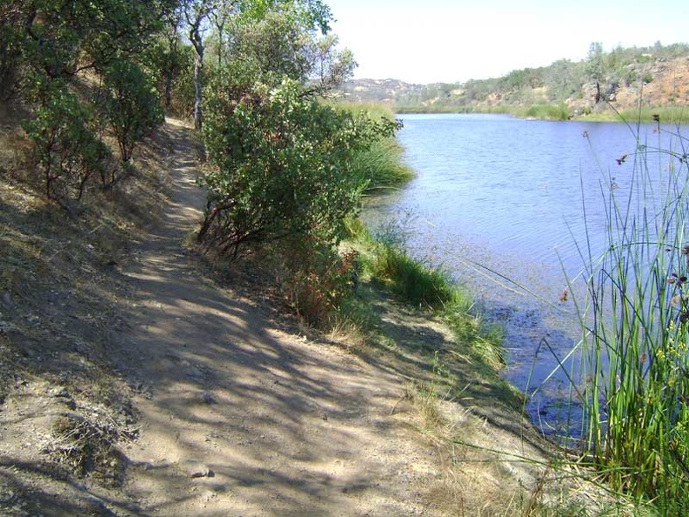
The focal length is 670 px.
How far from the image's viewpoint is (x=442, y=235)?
41.6ft

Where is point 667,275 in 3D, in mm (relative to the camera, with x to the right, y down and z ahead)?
(1756, 92, 3662)

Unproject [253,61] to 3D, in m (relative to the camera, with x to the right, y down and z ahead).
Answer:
(-1.75, -3.80, 12.99)

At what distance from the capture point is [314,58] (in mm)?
18922

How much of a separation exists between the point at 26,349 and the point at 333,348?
2590mm

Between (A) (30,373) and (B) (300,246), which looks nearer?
(A) (30,373)

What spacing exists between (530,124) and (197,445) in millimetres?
46863

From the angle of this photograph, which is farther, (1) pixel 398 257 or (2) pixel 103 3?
(1) pixel 398 257

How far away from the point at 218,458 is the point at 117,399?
691 mm

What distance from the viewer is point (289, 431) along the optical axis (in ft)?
13.8

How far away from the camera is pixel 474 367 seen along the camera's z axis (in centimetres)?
671

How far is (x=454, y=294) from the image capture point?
8.66 metres

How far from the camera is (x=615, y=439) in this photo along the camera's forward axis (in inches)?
159

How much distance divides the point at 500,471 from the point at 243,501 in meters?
1.76

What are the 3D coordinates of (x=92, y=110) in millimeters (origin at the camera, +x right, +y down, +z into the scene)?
(-2670, -1573, 7145)

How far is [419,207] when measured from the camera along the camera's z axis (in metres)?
15.6

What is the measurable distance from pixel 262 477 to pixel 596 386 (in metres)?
1.99

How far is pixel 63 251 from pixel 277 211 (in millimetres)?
1858

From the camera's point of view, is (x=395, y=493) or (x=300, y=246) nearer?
(x=395, y=493)

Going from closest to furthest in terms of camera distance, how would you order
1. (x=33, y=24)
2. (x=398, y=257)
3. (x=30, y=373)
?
(x=30, y=373) → (x=33, y=24) → (x=398, y=257)

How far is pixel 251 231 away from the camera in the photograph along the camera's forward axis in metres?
6.49

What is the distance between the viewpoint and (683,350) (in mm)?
3506

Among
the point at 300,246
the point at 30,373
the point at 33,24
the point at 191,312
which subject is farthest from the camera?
the point at 33,24
